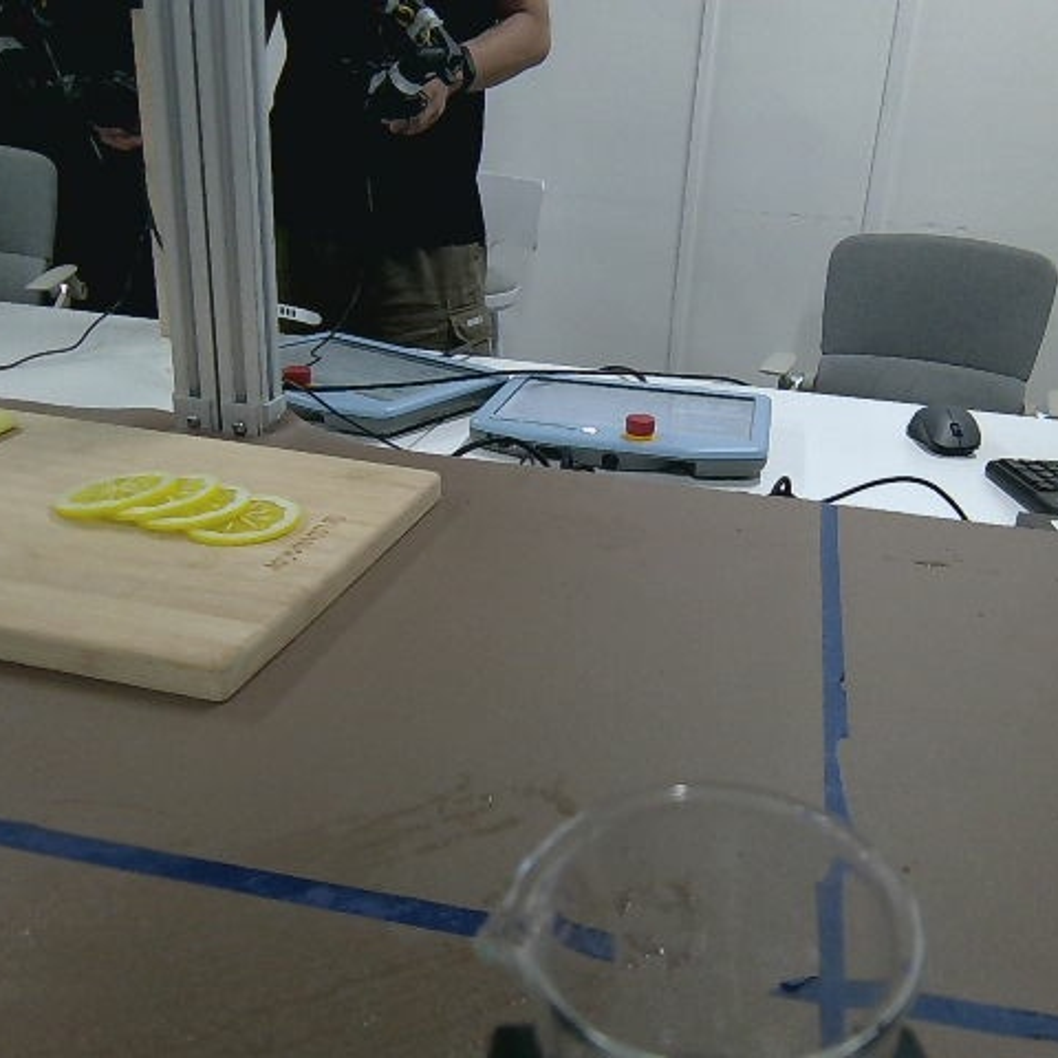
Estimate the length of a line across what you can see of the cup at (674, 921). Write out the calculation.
Physical size: about 13.1 cm
Endpoints: (486, 921), (920, 921)
Size in pixels = 920 - 486 = 434 px
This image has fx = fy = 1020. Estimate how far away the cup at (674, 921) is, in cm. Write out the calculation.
Depth = focal length * physical size / size in pixels = 1020 * 13.1 / 434 = 30.8 cm
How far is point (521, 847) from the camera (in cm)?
33.5
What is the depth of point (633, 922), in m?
0.300
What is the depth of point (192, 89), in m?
0.595
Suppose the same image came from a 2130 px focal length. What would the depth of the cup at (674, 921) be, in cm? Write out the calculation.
Depth = focal length * physical size / size in pixels = 2130 * 13.1 / 434 = 64.3 cm
